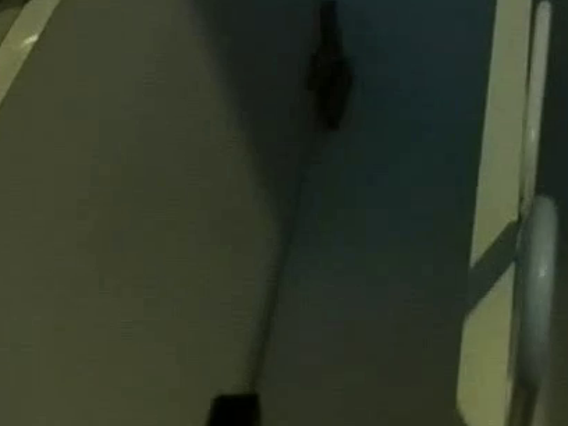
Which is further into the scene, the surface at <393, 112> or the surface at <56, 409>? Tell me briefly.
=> I think the surface at <393, 112>.
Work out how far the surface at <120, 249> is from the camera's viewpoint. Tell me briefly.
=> The depth is 502 mm.
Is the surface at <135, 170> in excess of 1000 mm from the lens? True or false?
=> False.
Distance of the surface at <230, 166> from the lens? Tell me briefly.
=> The camera is 678 mm from the surface at <230, 166>.
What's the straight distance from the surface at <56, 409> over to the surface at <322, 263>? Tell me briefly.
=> That's roughly 434 mm.
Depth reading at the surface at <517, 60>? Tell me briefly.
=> That's 358 mm.
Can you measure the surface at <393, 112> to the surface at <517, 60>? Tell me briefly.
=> I'd say 614 mm.
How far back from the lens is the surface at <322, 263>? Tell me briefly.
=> Depth: 848 mm.
